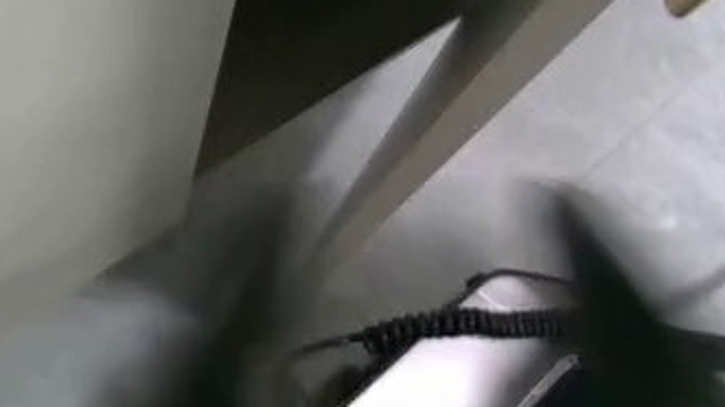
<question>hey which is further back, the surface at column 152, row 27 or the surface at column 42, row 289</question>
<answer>The surface at column 42, row 289</answer>
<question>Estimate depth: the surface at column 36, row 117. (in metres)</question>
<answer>Approximately 0.299 m</answer>
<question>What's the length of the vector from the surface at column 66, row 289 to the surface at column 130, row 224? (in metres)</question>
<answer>Approximately 0.088 m</answer>
